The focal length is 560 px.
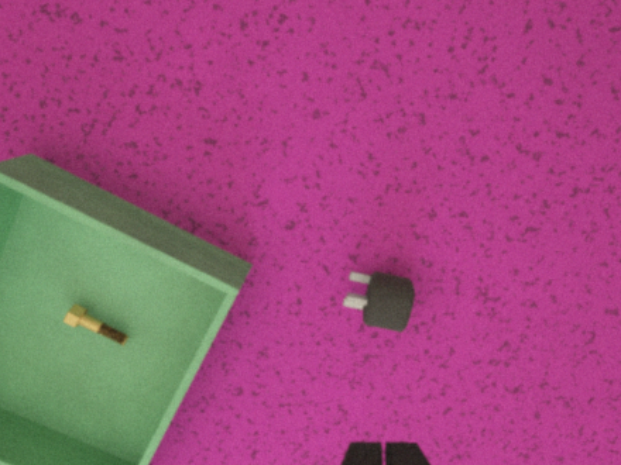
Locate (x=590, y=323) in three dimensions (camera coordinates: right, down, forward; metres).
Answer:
(0.227, 0.073, 0.429)

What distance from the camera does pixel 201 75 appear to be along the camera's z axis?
1.320 feet

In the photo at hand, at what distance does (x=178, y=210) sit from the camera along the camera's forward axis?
431 millimetres

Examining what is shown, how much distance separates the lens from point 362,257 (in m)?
0.430

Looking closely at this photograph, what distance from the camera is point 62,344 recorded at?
18.43 inches

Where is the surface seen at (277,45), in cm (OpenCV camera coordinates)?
(-2.1, -12.7, 39.2)

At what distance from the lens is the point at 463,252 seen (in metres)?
0.422

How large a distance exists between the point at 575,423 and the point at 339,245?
25.9cm

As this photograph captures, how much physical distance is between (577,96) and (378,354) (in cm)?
24.6

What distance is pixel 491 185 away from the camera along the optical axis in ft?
1.331

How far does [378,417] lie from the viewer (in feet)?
1.538

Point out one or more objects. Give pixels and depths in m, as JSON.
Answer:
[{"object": "bolt", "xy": [93, 324], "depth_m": 0.447}, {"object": "bin", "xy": [54, 369], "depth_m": 0.475}, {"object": "plug", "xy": [383, 300], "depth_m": 0.395}]

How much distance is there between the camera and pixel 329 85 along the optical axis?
15.61 inches
